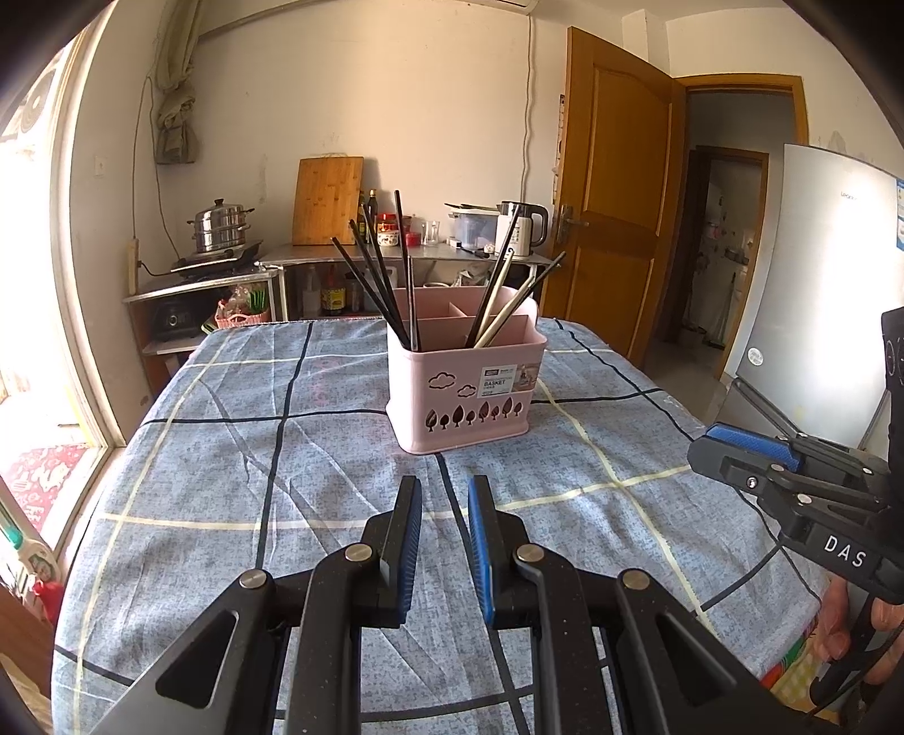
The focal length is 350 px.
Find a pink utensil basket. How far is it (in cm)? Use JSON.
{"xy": [453, 396], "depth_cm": 32.8}
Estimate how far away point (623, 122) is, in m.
1.10
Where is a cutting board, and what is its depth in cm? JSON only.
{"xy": [327, 190], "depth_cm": 133.0}
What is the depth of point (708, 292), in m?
2.77
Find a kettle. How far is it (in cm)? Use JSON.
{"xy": [522, 236], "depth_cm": 125.8}
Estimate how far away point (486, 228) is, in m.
1.42
